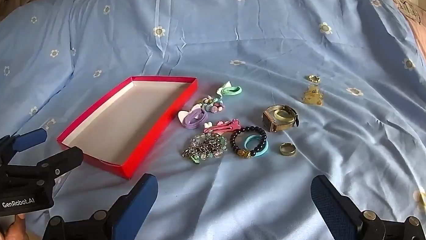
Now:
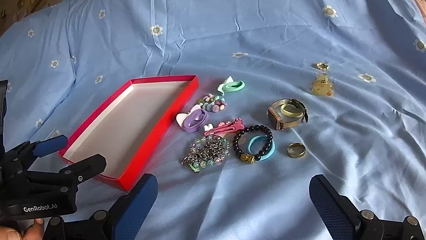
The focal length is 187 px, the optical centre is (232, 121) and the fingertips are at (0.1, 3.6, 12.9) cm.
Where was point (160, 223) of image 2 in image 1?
[161, 207]
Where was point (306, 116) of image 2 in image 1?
[297, 121]
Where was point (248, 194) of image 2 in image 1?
[244, 184]
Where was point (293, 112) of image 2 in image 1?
[285, 117]
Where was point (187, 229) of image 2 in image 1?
[188, 213]
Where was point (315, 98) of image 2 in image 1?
[306, 106]
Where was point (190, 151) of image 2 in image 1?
[191, 145]
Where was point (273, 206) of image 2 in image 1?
[267, 194]
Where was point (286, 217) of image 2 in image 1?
[279, 204]
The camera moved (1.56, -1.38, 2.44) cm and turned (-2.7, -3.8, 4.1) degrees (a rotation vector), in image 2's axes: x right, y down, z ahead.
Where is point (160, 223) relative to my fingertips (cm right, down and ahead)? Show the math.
Same point in image 1: (161, 207)
Lens distortion: too large to triangulate
Estimated depth: about 15.3 cm
Right of the camera: about -7.1 cm
Down from the camera: about 10.0 cm
Offset = (right, down, depth) - fingertips = (-7.1, 10.0, 15.3) - (0.1, 3.6, 12.9) = (-7.2, 6.4, 2.4) cm
Between the fingers? no
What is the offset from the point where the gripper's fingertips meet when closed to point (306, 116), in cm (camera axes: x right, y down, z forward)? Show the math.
Same point in image 1: (297, 121)
Lens distortion: small
With the camera's turn undone = (297, 121) rotated by (2.7, 3.8, -4.1) degrees = (311, 107)
Shift in y = 107 - 116 = -9 px, too small to triangulate
Estimated depth: about 25.0 cm
Right of the camera: about 10.4 cm
Down from the camera: about -0.6 cm
Offset = (right, down, depth) - fingertips = (10.4, -0.6, 25.0) - (0.1, 3.6, 12.9) = (10.3, -4.2, 12.1) cm
Between the fingers? no
